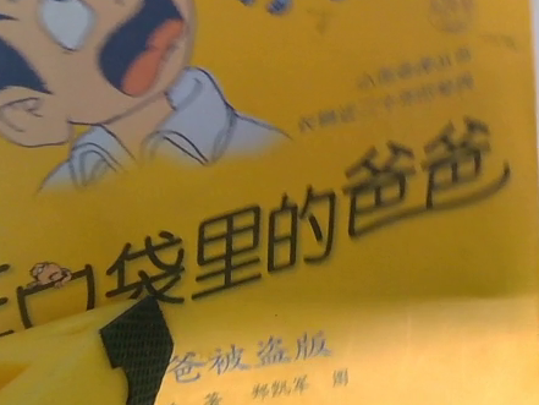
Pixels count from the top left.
Test item: indicate whether the yellow book near (241, 74) is located left or right of the gripper. Answer in a sentence.
Answer: To center on the yellow book near (241, 74), the arm must translate left.
How far should the fingers shift up or down, in the wrist frame, to be in line with the yellow book near (241, 74) in metres? Answer in a sentence.
Answer: Viewed through the wrist-mounted camera, the yellow book near (241, 74) is displaced vertically from the gripper's boresight by 0.05m up.
How far is the yellow book near (241, 74) in front of your fingers, counting only the gripper's forward direction in metres? Answer in a sentence.
Answer: In the pointing direction, the distance still to close between the jaws and the yellow book near (241, 74) is 0.02m.
